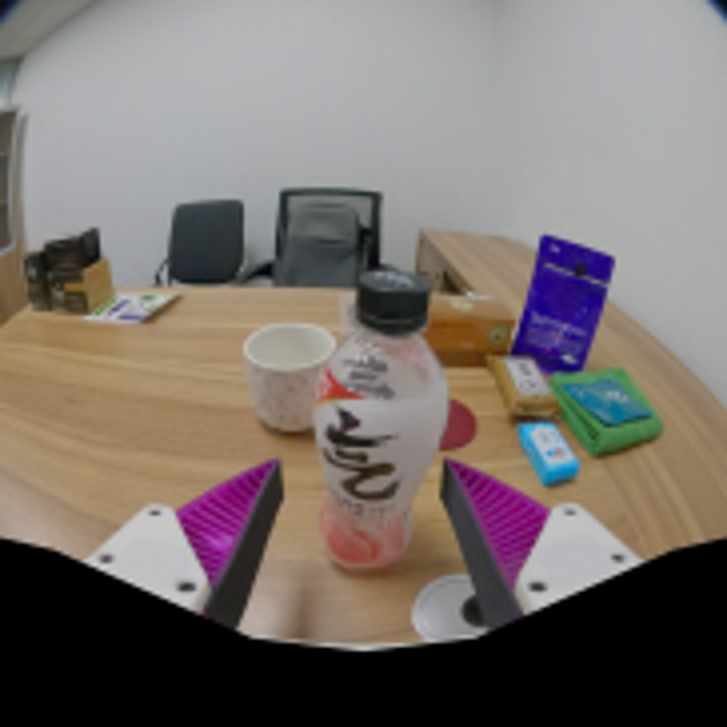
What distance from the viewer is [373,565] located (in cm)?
21.1

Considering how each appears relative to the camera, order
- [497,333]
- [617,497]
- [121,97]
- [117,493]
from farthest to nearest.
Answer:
[121,97] > [497,333] > [617,497] > [117,493]

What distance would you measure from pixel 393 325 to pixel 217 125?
1.80 metres

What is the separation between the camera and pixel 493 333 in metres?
0.46

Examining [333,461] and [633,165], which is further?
[633,165]

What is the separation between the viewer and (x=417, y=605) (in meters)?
0.20

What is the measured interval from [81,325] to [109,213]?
5.055 ft

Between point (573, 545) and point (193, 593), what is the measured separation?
103mm

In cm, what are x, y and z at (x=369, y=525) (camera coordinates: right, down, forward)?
(0.3, 9.5, 18.9)

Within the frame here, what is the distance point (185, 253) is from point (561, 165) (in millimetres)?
1619

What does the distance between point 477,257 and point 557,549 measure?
107.3 cm

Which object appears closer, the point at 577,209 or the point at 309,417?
the point at 309,417

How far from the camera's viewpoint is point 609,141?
684mm

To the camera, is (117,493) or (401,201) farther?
(401,201)

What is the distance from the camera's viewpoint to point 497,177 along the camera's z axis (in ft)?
4.86

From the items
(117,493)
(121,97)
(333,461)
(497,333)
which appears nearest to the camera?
(333,461)

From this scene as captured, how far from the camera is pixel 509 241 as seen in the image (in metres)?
1.35

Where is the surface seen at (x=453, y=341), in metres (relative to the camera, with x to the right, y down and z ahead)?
(0.122, -0.029, 0.464)

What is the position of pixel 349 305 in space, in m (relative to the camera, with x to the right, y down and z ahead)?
(-0.026, -0.106, 0.638)

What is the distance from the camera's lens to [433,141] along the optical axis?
4.673ft

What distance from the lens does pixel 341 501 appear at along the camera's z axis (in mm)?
181

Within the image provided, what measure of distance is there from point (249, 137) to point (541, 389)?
1.68 m

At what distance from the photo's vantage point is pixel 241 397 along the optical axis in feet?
1.30
